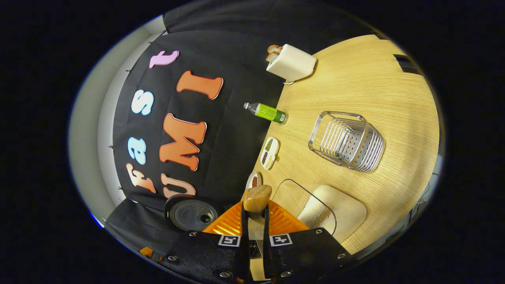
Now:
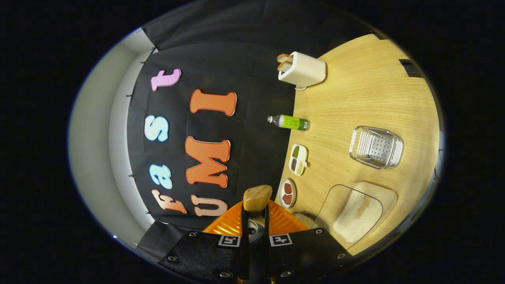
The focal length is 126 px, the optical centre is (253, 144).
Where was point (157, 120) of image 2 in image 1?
[145, 95]
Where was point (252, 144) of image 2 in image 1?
[227, 131]
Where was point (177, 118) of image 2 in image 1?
[163, 95]
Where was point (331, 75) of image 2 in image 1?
[319, 71]
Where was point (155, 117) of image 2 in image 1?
[144, 92]
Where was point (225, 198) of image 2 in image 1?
[193, 181]
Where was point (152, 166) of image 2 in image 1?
[131, 139]
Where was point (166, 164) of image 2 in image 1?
[143, 138]
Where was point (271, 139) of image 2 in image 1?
[248, 129]
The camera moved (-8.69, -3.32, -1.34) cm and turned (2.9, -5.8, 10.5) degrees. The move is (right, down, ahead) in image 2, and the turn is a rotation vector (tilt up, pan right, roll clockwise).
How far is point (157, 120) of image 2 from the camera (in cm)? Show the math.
Same point in image 1: (145, 95)
Lens distortion: too large to triangulate
Depth ≈ 68.9 cm
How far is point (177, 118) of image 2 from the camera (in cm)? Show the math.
Same point in image 1: (163, 95)
Lens distortion: too large to triangulate
Depth ≈ 70.9 cm
